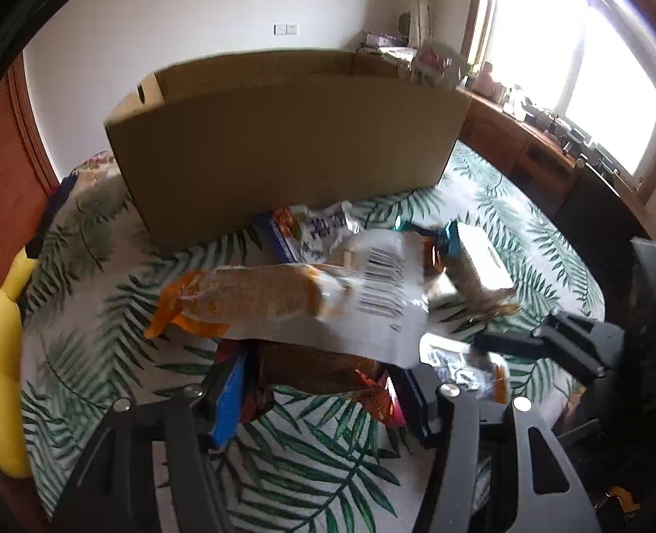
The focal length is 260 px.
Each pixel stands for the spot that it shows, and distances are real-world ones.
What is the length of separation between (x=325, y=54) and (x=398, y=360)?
41.4cm

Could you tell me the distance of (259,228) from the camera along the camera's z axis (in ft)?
0.657

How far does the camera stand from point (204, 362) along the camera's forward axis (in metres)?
0.143

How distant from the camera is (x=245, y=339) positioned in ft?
0.322

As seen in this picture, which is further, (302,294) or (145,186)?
(145,186)

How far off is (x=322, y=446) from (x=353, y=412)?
0.028 metres

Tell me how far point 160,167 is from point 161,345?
0.383 ft

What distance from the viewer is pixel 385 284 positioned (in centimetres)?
10.1

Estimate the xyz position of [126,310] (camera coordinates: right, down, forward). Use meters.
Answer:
(-0.154, 0.033, 0.154)

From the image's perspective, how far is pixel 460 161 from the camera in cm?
35.6

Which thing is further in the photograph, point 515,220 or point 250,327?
point 515,220

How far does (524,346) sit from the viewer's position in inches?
5.36

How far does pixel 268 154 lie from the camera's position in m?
0.164

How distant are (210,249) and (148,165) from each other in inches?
3.53

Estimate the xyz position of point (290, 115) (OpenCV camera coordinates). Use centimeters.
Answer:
(-2.4, -9.7, 14.7)

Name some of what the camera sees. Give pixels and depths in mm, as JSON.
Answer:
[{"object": "long orange-and-white packet", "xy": [250, 295], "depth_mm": 102}, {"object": "pink wrapper", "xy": [318, 368], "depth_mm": 96}]

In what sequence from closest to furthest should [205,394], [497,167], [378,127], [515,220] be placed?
[205,394] < [378,127] < [515,220] < [497,167]

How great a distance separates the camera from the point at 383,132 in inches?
7.56
